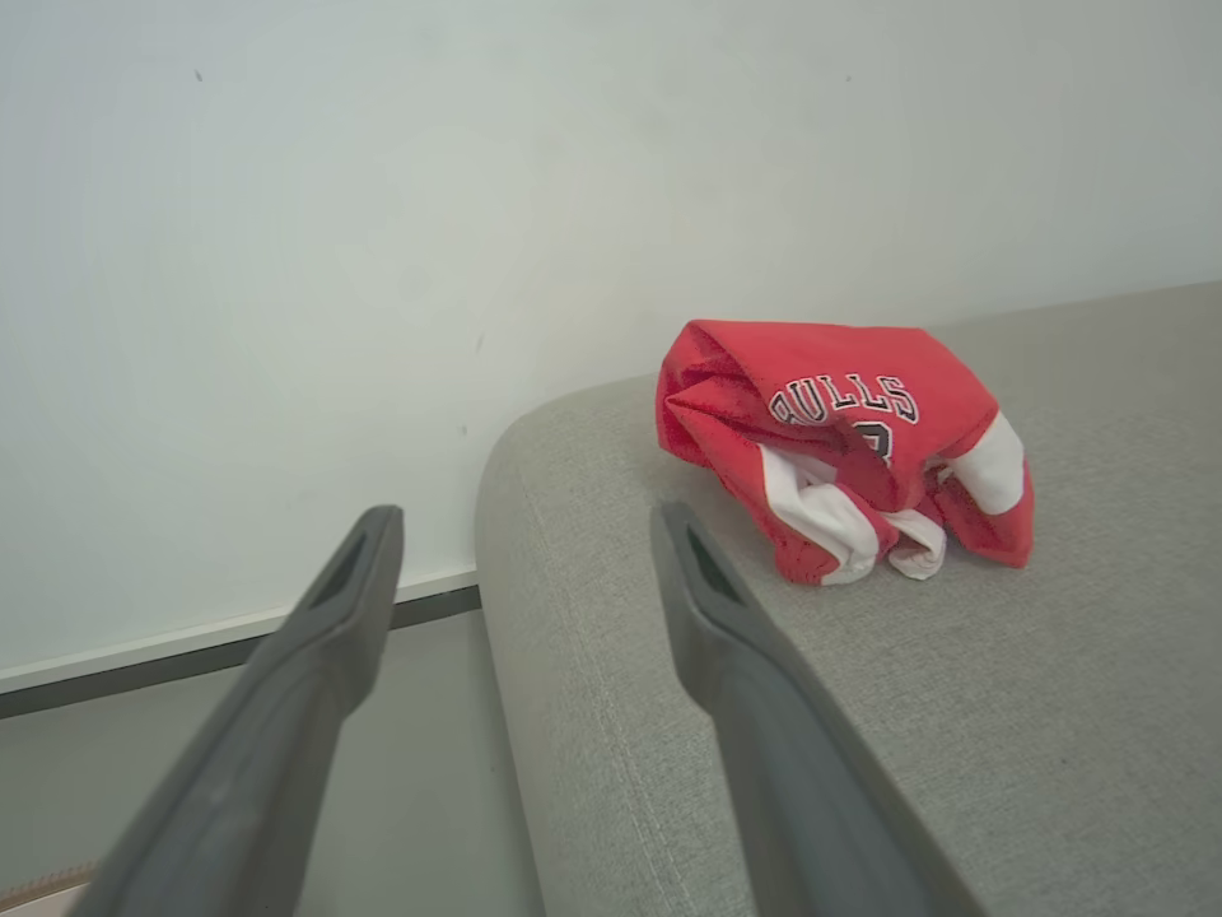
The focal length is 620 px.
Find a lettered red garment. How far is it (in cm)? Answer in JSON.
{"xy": [839, 418], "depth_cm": 26.8}
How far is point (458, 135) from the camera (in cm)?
54.5
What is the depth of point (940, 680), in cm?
26.0
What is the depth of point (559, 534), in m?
0.409
